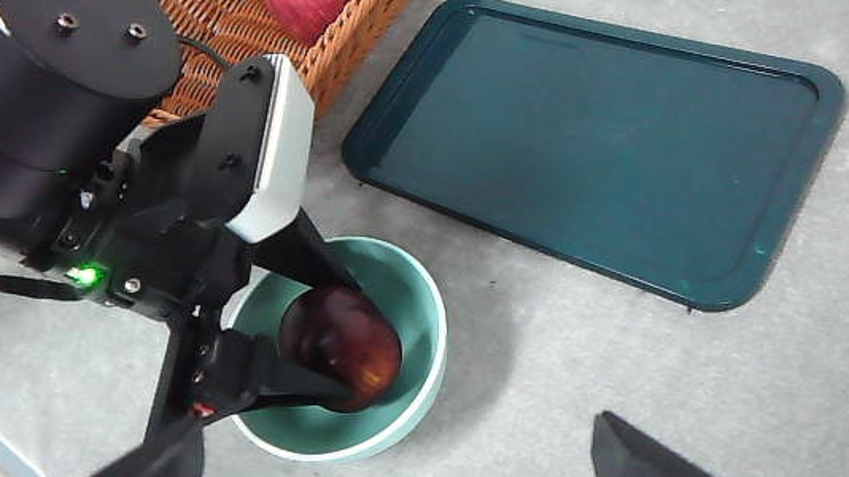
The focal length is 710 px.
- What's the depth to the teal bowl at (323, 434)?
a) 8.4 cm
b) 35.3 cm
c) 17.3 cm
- b
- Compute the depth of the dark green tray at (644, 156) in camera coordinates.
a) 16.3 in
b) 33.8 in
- a
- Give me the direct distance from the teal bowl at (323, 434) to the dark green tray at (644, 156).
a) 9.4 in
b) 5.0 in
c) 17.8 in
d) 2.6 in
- a
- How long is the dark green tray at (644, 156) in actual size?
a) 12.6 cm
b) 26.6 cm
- b
